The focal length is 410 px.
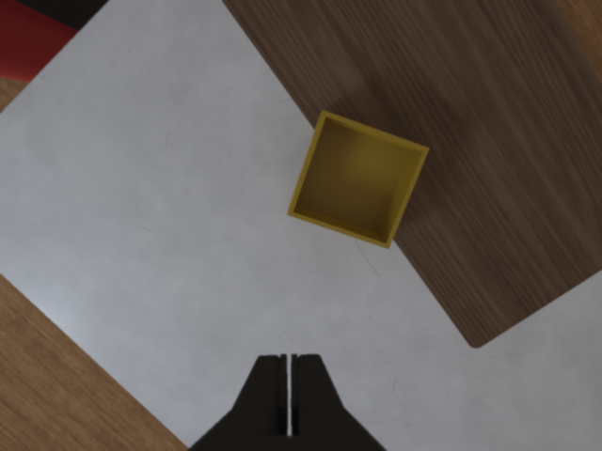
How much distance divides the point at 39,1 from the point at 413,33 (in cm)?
64.6

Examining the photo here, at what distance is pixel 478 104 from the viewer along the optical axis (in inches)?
15.21

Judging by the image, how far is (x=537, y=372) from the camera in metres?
0.45

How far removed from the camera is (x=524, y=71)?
1.248 feet

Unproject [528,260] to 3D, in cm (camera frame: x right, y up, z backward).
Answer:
(23.1, -3.6, -41.8)

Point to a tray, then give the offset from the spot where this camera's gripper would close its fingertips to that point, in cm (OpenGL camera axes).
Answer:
(356, 179), offset (5.7, 8.4, -29.1)

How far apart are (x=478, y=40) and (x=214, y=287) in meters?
0.34

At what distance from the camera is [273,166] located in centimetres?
39.9

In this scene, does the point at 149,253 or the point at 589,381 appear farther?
the point at 589,381

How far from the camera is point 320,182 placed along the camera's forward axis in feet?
1.31

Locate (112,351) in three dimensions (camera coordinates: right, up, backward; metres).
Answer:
(-0.201, -0.135, -0.439)

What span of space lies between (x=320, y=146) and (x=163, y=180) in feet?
0.51

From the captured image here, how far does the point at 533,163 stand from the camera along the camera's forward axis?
0.40 metres

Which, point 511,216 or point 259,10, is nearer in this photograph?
point 259,10

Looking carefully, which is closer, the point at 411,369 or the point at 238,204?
the point at 238,204

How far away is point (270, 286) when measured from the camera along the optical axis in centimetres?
42.4

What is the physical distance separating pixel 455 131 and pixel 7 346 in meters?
1.52

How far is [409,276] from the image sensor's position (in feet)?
1.39
